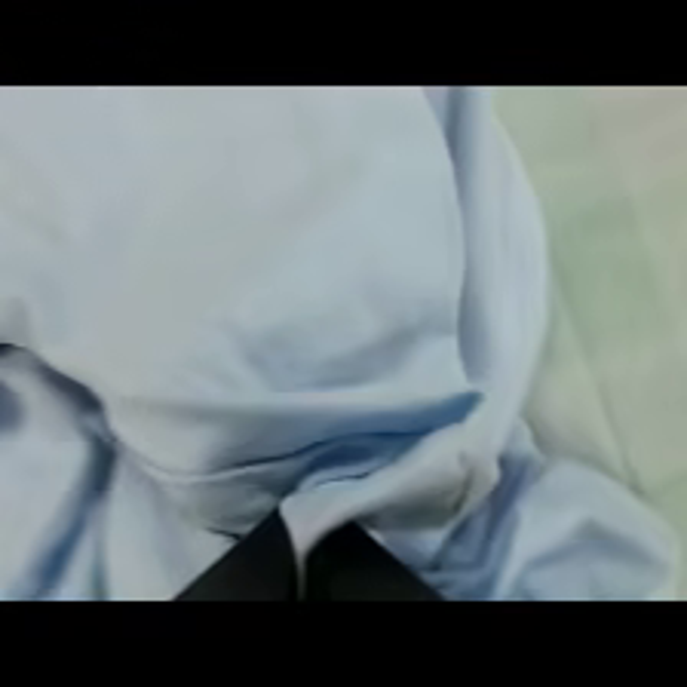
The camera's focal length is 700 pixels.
Is the distance from the camera to the spot at (x=253, y=547) greater than the distance to the spot at (x=562, y=154)? Write 1 for yes and 0 for no. -> 0
Report the point-to-point distance between the spot at (x=562, y=154) and the spot at (x=253, y=547). -> 18.0 cm
